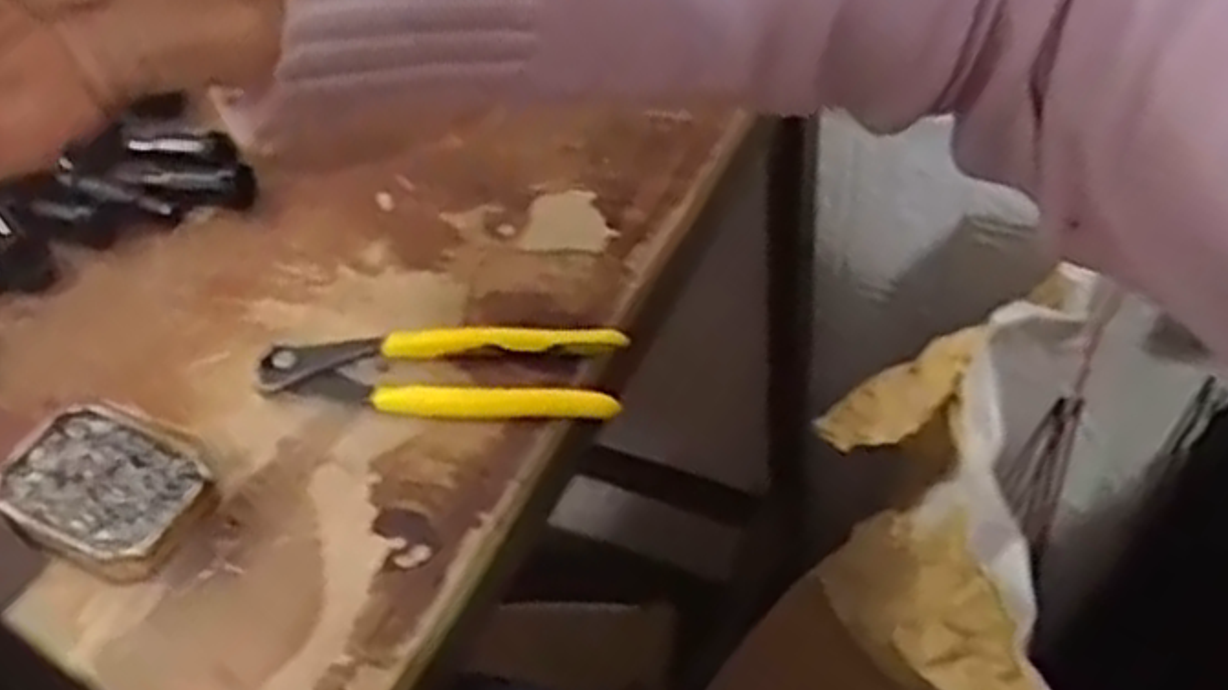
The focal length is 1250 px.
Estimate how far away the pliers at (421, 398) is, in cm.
56.2
